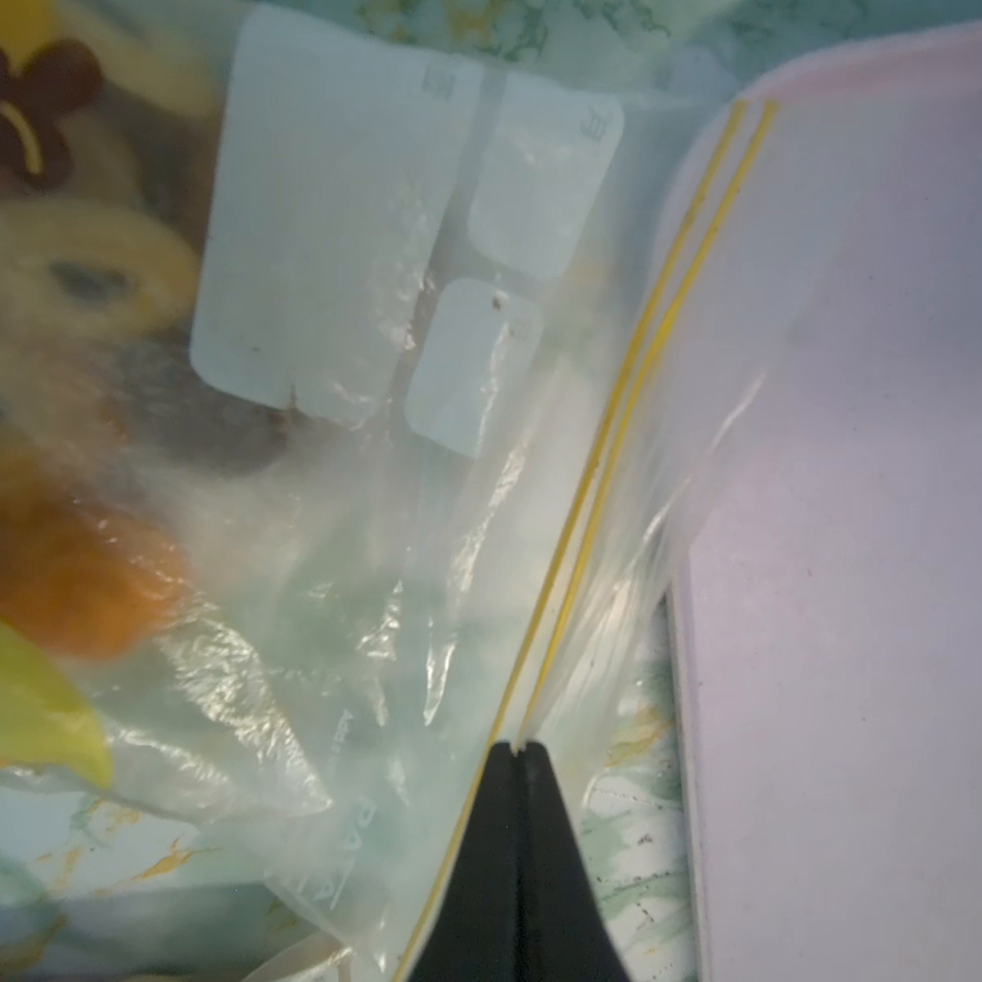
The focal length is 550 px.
Tell me which way the cookies near x=76, y=273 should move sideways to be centred in the frame.
[1] right
[2] left
1

so is the bag near x=375, y=552 within 10 cm of the fingertips in a straight line or what?
[1] No
[2] Yes
2

Which side of the frame should the tray near x=970, y=511 be slid toward to align with the gripper?
[1] right
[2] left
2

Which vertical direction in the frame gets the bag near x=375, y=552 over to the cookies near x=76, y=273?
[1] up
[2] down
1

If the gripper were moved 3 cm forward, would its fingertips stop short of the tray near x=970, y=511?
[1] No
[2] Yes
2

Hey, in this wrist-cam shot, is the cookies near x=76, y=273 down or up from the tray near x=970, y=511?
[1] up
[2] down
1

Can you tell me whether moving the gripper 8 cm forward would bring its fingertips beyond the cookies near x=76, y=273?
[1] No
[2] Yes
2

